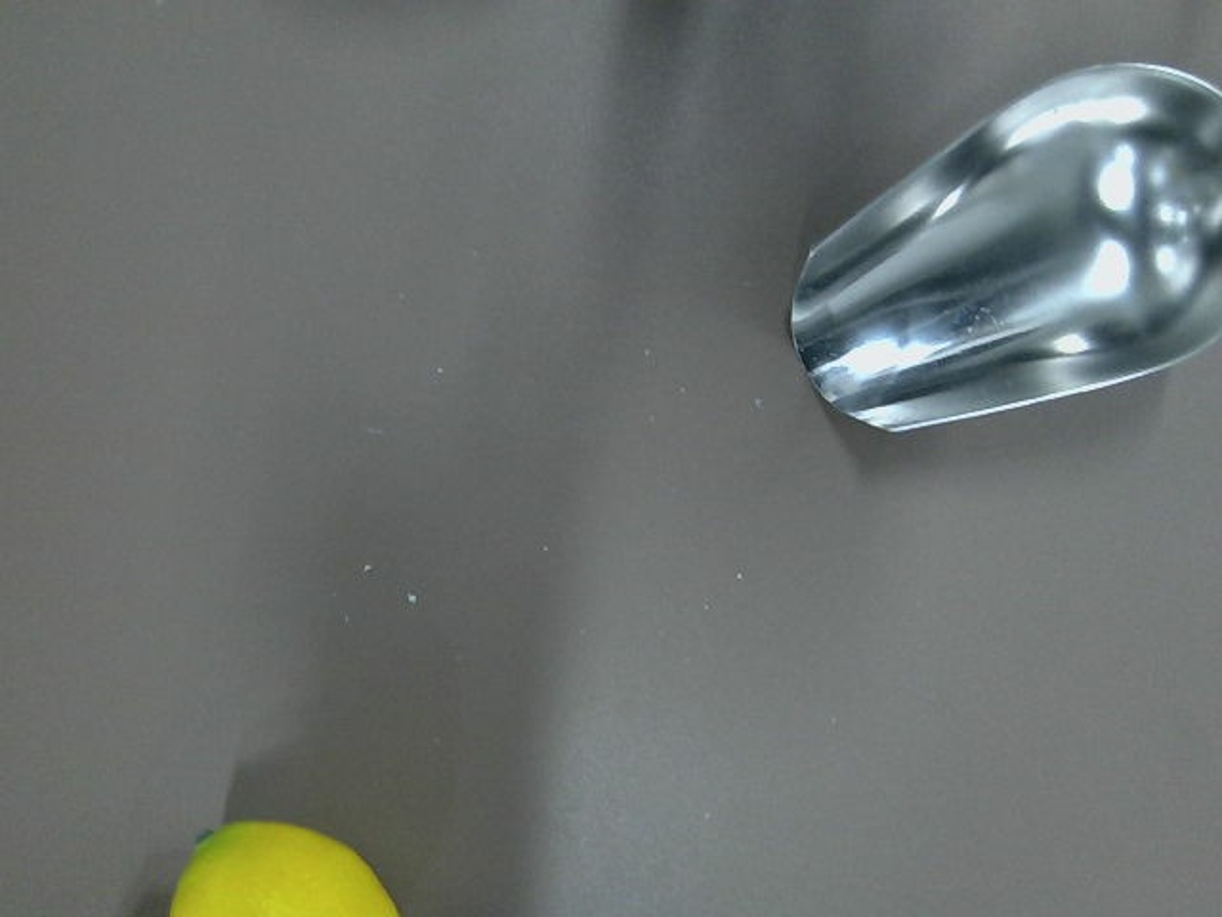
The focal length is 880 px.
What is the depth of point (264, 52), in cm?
32.2
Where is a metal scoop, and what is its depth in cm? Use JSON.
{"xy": [1041, 266], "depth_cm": 29.5}
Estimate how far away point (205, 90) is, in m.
0.322
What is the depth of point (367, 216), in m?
0.322
